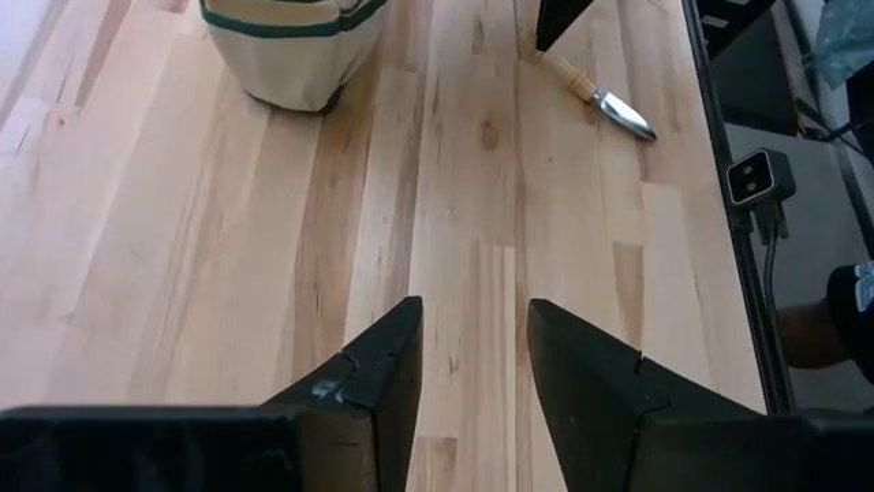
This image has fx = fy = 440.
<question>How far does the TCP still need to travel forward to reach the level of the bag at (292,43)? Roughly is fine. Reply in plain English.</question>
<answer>That'd be 23 cm.</answer>
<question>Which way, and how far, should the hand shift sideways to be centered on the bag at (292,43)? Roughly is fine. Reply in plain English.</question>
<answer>Maybe 11 cm to the left.</answer>
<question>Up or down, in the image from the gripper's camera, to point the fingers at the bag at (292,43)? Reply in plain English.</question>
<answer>Up, in its own frame.</answer>
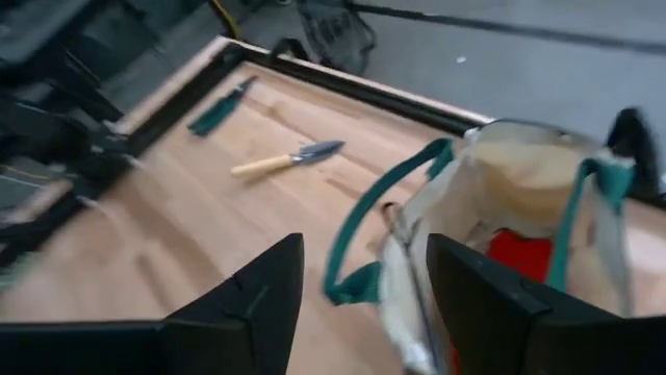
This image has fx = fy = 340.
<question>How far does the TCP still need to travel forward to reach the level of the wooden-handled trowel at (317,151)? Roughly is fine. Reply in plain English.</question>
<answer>That'd be 39 cm.</answer>
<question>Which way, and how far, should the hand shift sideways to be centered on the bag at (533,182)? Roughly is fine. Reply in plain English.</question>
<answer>Maybe 14 cm to the right.</answer>
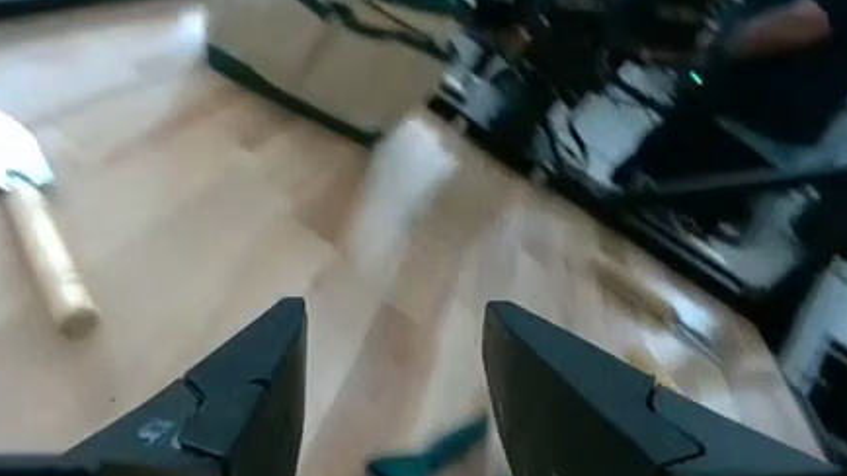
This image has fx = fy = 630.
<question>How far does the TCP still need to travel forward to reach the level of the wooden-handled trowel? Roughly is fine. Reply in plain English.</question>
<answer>That'd be 22 cm.</answer>
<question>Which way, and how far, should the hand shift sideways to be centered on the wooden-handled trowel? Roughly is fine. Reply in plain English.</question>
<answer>Maybe 18 cm to the left.</answer>
